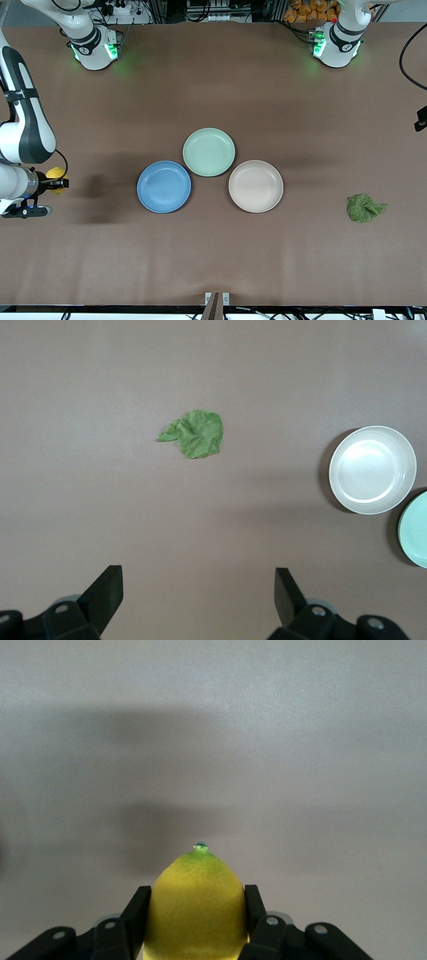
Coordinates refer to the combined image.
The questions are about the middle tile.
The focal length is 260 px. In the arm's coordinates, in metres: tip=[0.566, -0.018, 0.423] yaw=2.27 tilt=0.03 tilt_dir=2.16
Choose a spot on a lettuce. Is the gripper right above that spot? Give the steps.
Lettuce: at (197, 433)
Spot straight below the gripper: (205, 493)
Error right in the image: about -0.015 m
Error up in the image: about 0.133 m
Image right, in the arm's axes = (cos(yaw), sin(yaw)) = (cos(2.27), sin(2.27)) = (-0.644, 0.765)
Image up, in the arm's axes = (-sin(yaw), cos(yaw)) = (-0.765, -0.644)
Move = error right * image right + error up * image up = -0.015 * (-0.644, 0.765) + 0.133 * (-0.765, -0.644) = (-0.092, -0.097) m
Goal = tip + move = (0.566, -0.018) + (-0.092, -0.097) = (0.474, -0.115) m
Length of the move = sqrt((-0.092)^2 + (-0.097)^2) = 0.134 m
Lined up (within 0.02 m)? 0.134 >= 0.02, so no
